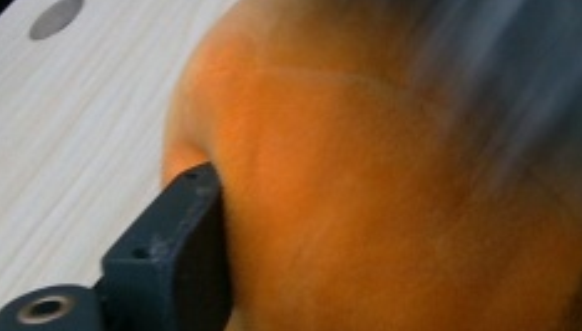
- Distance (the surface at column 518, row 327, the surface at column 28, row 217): 11 in
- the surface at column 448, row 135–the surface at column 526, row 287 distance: 1 in
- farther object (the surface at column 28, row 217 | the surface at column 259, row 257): the surface at column 28, row 217
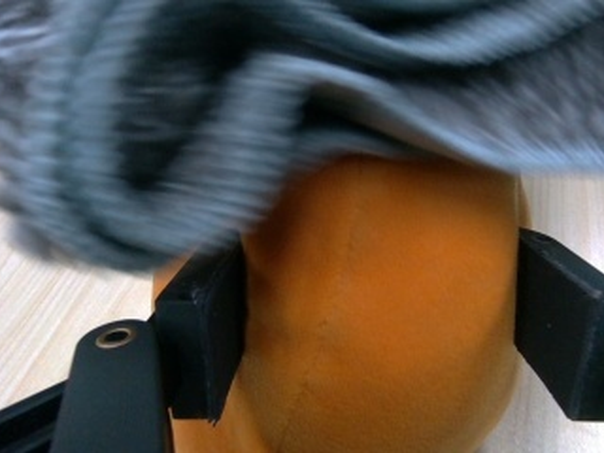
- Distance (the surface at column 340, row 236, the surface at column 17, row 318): 10 in
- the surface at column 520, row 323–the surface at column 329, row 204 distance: 2 in
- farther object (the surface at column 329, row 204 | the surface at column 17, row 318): the surface at column 17, row 318
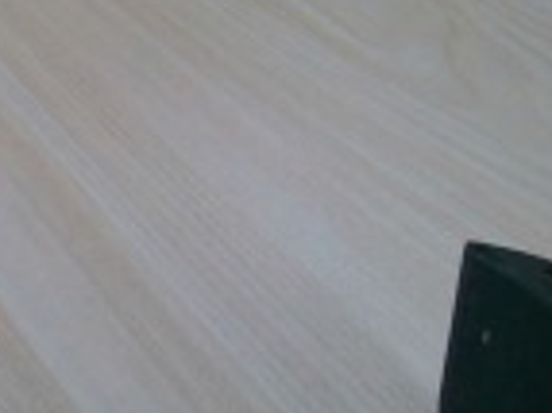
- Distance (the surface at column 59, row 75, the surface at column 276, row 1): 3 in
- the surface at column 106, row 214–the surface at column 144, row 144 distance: 1 in
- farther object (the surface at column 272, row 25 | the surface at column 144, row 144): the surface at column 272, row 25
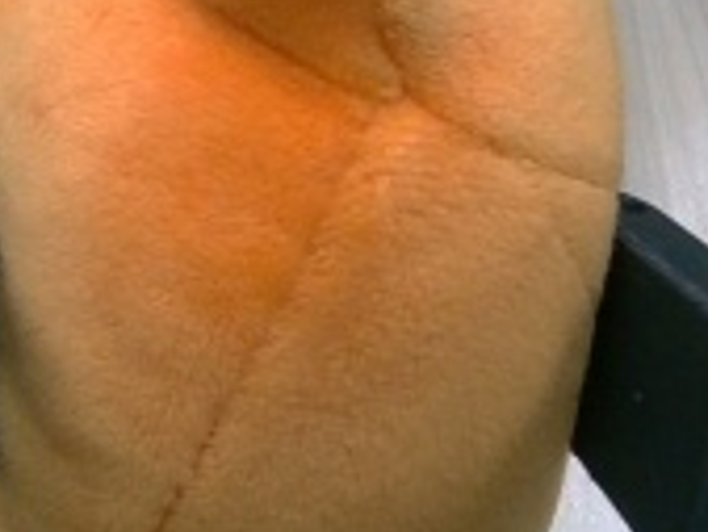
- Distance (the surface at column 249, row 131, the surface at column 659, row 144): 6 in
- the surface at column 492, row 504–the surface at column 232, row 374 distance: 1 in
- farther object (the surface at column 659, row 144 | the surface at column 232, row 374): the surface at column 659, row 144
